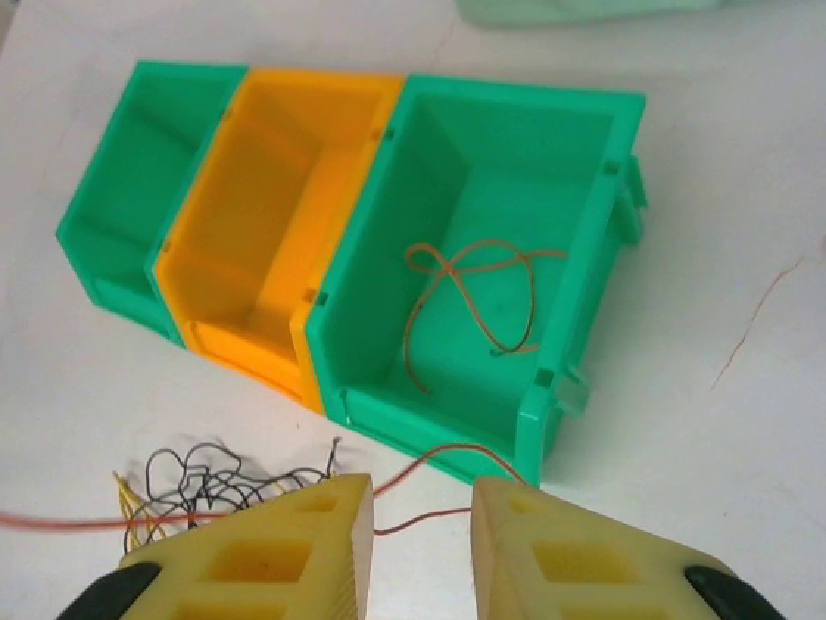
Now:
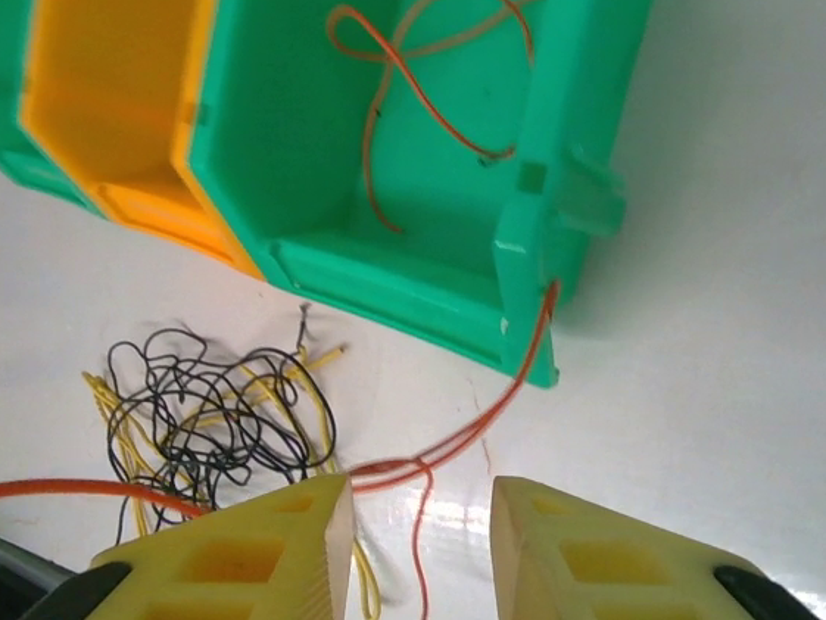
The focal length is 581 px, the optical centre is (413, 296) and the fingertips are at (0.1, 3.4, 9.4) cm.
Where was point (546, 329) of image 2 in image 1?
[540, 471]
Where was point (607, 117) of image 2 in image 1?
[581, 339]
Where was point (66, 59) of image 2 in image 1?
[199, 233]
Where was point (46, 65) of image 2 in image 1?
[186, 237]
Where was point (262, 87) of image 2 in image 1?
[360, 286]
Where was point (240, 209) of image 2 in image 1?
[330, 364]
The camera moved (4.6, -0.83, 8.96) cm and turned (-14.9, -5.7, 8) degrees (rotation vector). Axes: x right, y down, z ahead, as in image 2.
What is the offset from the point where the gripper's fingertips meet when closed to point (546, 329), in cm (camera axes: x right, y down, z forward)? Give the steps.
In image 1: (540, 471)
Lens distortion: small
Without the rotation = (540, 471) rotated by (14.9, 5.7, -8) degrees = (609, 295)
Disparity in x = 609 - 546 = 63 px
Pixels from centre = 609 - 413 = 196 px
Depth = (focal length * move right - pixels from centre * move ahead) / disparity = (581 * 4.6 - 196 * 8.96) / 63 = (2672.6 - 1756.16) / 63 = 916.44 / 63 = 14.5 cm
Right of the camera = (x - centre x) * depth / focal length = (546 - 413) * 14.5 / 581 = 3.3 cm
Down from the camera = (y - centre y) * depth / focal length = (329 - 296) * 14.5 / 581 = 0.8 cm
Offset = (right, down, depth) - fingertips = (3.3, 0.8, 14.5) - (0.1, 3.4, 9.4) = (3.2, -2.6, 5.1) cm
Is that point where the fingertips would close? no
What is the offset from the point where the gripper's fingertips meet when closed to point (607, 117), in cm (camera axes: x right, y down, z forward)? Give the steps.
In image 1: (581, 339)
Lens distortion: small, but the point shifts too little to triangulate reliably
Depth by eye ~ 17.4 cm
Right of the camera = (x - centre x) * depth / focal length = (607 - 413) * 17.4 / 581 = 5.8 cm
Down from the camera = (y - centre y) * depth / focal length = (117 - 296) * 17.4 / 581 = -5.4 cm
Offset = (right, down, depth) - fingertips = (5.8, -5.4, 17.4) - (0.1, 3.4, 9.4) = (5.7, -8.8, 8.0) cm
Is that point where the fingertips would close? no
